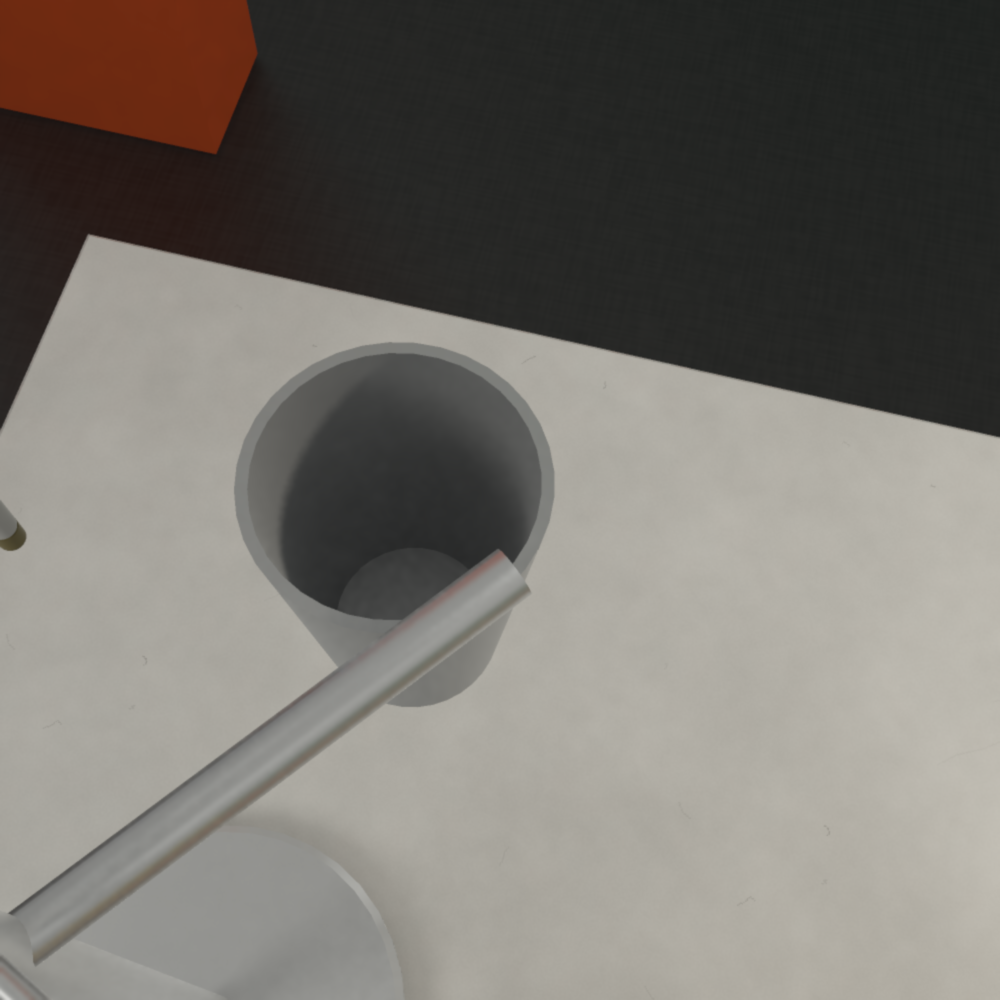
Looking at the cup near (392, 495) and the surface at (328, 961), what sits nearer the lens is the cup near (392, 495).
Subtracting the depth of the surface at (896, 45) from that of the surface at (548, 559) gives -948 mm.
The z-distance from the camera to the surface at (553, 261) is 1404 mm.
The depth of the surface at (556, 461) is 601 mm.
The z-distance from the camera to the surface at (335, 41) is 1518 mm.
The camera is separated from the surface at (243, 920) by 506 mm.
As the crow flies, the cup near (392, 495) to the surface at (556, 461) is 232 mm.
